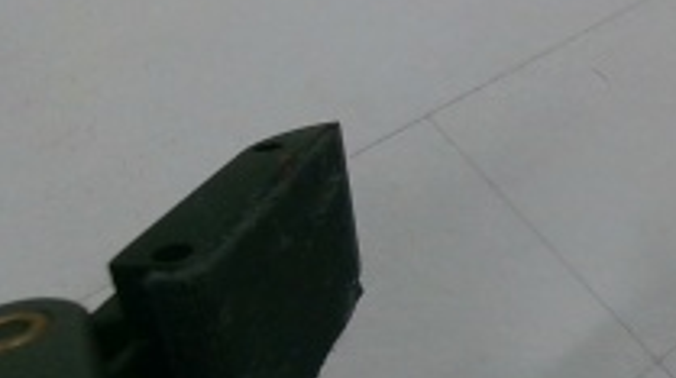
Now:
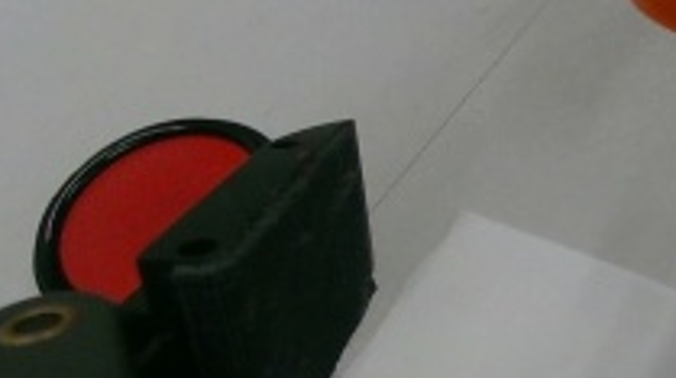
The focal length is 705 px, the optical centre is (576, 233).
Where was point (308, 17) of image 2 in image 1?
out of view
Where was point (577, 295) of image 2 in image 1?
out of view
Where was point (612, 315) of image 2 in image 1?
out of view
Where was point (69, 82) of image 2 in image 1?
out of view
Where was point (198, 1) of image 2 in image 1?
out of view
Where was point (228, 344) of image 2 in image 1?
on the gripper
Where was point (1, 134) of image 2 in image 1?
out of view
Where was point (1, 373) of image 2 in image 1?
on the gripper
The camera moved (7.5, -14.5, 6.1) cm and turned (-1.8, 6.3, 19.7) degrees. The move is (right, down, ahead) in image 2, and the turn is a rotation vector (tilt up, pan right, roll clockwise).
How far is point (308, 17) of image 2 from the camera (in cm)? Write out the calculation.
Same point in image 1: out of view, so can't triangulate
Estimated depth: about 24.6 cm
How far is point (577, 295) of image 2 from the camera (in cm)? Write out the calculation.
Same point in image 1: out of view, so can't triangulate
Estimated depth: about 18.7 cm
